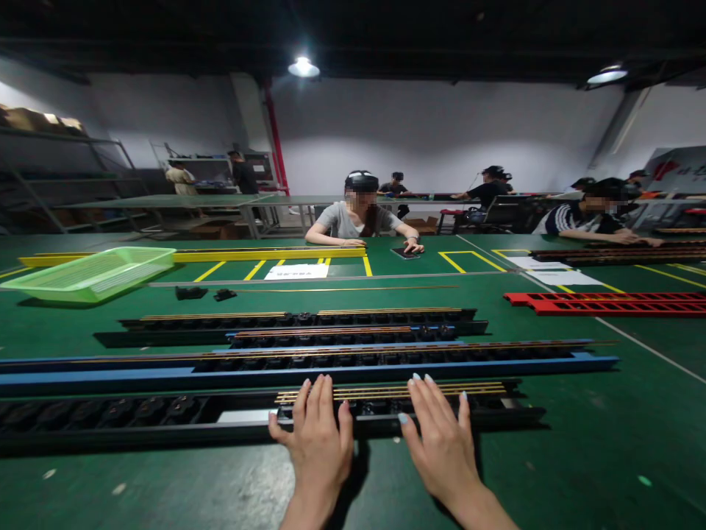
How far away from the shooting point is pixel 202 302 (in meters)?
0.774

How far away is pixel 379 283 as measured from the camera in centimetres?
82.9

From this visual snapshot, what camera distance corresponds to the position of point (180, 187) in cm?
675.7

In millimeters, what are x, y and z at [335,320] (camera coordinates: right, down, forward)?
(-40, 174, 547)

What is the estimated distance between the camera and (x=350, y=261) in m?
1.039

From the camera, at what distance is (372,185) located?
122.4 centimetres

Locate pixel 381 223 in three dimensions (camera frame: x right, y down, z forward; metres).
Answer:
(0.188, -0.364, 1.500)

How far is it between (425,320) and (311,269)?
0.574 metres

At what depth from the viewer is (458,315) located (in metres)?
0.547

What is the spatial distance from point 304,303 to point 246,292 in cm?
23.8

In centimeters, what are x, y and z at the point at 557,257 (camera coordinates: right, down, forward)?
(96.3, -4.8, 100.9)

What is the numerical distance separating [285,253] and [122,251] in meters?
0.757

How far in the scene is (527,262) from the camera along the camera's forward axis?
98.8 cm

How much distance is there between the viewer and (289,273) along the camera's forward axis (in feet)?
3.081

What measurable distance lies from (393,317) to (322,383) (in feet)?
0.827

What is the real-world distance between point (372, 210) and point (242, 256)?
0.784 meters

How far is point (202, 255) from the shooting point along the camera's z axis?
1.043 m
